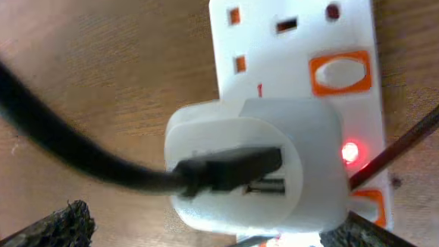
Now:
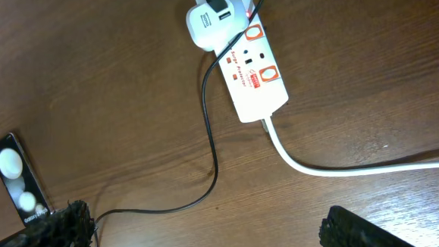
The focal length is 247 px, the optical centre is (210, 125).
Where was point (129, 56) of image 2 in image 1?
[100, 122]
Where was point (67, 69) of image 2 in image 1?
hidden
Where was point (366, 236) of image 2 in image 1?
on the gripper
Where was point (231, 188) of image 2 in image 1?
out of view
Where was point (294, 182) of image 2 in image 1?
out of view
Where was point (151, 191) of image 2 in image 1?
out of view
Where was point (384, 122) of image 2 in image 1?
out of view
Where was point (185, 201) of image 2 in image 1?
out of view
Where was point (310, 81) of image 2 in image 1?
out of view
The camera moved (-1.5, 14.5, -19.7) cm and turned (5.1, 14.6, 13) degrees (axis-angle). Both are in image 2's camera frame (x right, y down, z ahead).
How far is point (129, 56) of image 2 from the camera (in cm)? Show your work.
Match in image 1: (100, 122)
Lens distortion: small
Corrected for the turn = (100, 122) rotated by (-5.1, -14.6, -13) degrees = (17, 183)
Parallax in y = 183 - 56 = 127 px
Pixels from centre = 183 - 125 = 58 px
Depth = (focal length × move down - pixels from centre × move ahead) / parallax = (247 × 14.5 - 58 × (-19.7)) / 127 = (3581.5 - (-1142.6)) / 127 = 4724.1 / 127 = 37.2 cm
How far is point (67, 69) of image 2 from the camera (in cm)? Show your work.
Match in image 1: hidden, so can't triangulate
Estimated depth ≈ 40.0 cm
